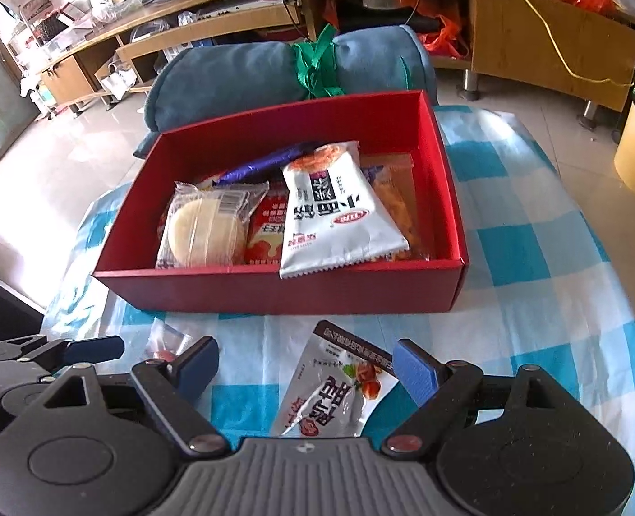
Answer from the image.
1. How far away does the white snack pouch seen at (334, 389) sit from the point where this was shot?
The white snack pouch seen at (334, 389) appears at a camera distance of 0.209 m.
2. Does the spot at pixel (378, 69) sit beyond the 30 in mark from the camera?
no
